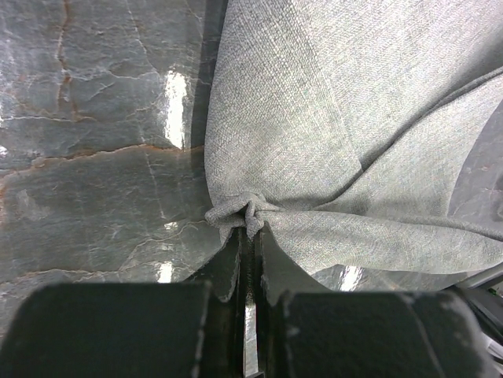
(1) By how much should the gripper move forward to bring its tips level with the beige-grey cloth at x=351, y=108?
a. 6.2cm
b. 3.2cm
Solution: a.
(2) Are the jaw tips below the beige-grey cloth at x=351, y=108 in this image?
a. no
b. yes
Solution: b.
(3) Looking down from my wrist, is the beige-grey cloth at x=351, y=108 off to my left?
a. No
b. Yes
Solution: a.
